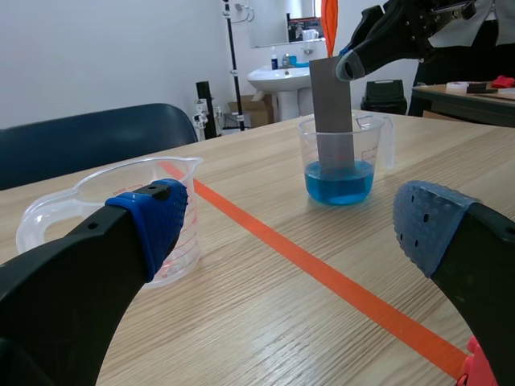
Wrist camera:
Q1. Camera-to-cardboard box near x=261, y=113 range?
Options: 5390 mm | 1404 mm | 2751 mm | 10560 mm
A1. 2751 mm

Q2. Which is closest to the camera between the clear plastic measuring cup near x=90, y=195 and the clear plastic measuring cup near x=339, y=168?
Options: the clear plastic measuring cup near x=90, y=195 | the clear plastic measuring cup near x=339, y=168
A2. the clear plastic measuring cup near x=90, y=195

